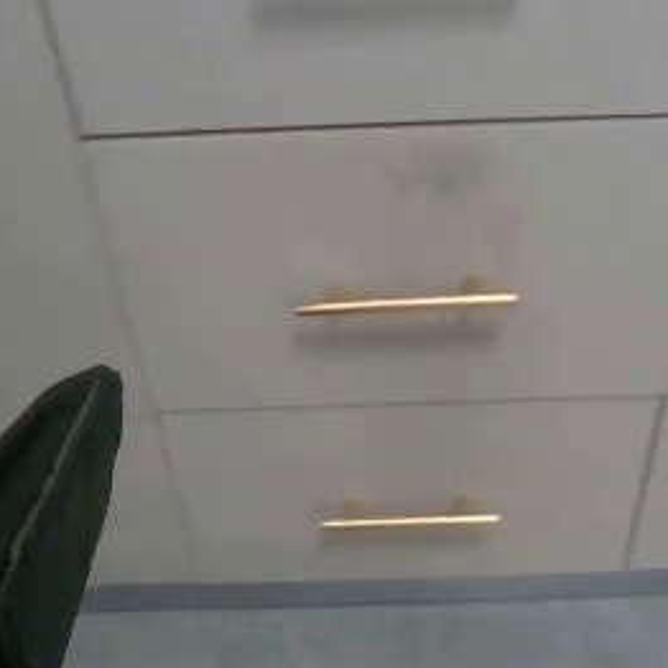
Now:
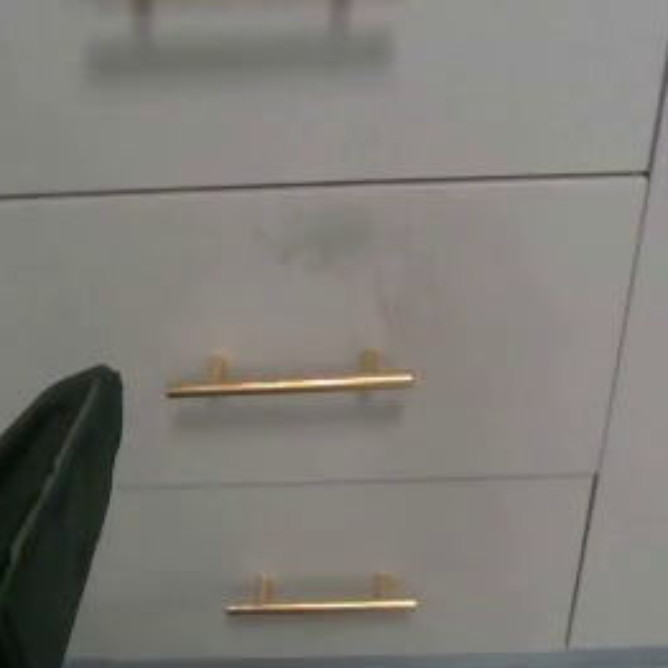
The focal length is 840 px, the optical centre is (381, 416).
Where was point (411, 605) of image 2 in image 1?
[493, 520]
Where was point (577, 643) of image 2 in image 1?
[637, 564]
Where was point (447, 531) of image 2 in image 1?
[524, 455]
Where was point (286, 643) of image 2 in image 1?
[365, 570]
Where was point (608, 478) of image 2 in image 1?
out of view
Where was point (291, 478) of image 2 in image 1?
[390, 400]
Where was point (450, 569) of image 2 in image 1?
[523, 494]
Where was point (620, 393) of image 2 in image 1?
out of view
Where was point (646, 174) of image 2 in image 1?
out of view
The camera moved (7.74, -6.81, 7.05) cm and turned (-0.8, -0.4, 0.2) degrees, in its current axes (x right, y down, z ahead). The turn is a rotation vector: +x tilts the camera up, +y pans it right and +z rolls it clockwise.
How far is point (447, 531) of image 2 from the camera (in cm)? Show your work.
Match in image 1: (524, 455)
Lens distortion: small
Corrected for the turn = (524, 455) rotated by (0.8, 0.4, -0.2) degrees = (530, 443)
Parallax in y = 443 - 531 = -88 px
Pixels from centre = 443 - 416 = 27 px
Depth = (focal length * move down - pixels from centre * move ahead) / parallax = (840 * (-6.81) - 27 * 7.05) / (-88) = (-5720.4 - 190.35) / (-88) = -5910.75 / (-88) = 67.2 cm
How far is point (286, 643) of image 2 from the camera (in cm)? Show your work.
Match in image 1: (365, 570)
Lens distortion: small
Corrected for the turn = (365, 570) rotated by (0.8, 0.4, -0.2) degrees = (371, 558)
Parallax in x = 371 - 286 = 85 px
Pixels from centre = 371 - 381 = -10 px
Depth = (focal length * move right - pixels from centre * move ahead) / parallax = (840 * 7.74 - (-10) * 7.05) / 85 = (6501.6 - (-70.5)) / 85 = 6572.1 / 85 = 77.3 cm
